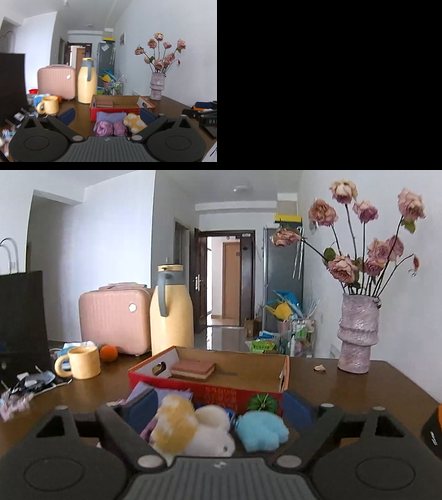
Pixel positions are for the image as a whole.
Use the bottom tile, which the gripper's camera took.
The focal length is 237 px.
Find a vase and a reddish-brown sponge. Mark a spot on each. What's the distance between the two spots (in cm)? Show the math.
Vase: at (358, 333), depth: about 60.7 cm
Reddish-brown sponge: at (192, 370), depth: about 61.3 cm
Difference across the image: about 48.6 cm
Depth difference = 61.3 - 60.7 = 0.6 cm
Straight-line distance = sqrt(difference across the image^2 + depth difference^2) = sqrt(48.6^2 + 0.6^2) = 48.6 cm
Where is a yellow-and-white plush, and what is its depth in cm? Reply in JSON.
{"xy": [177, 425], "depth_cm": 27.6}
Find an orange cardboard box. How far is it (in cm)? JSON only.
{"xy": [220, 390], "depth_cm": 42.8}
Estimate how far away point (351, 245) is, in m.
1.155
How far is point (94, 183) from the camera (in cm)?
274.8
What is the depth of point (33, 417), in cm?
36.4
